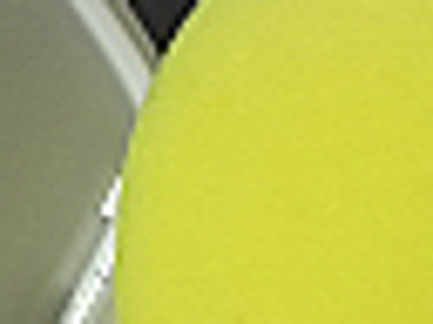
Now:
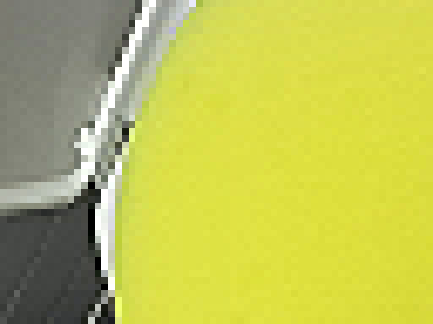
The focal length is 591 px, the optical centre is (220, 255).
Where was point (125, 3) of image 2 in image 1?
out of view
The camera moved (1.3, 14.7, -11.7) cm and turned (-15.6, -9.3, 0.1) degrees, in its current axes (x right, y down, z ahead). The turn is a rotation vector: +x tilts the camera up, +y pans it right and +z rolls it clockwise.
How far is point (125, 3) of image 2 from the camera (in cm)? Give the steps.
Match in image 1: out of view, so can't triangulate
Estimated depth ≈ 39.6 cm
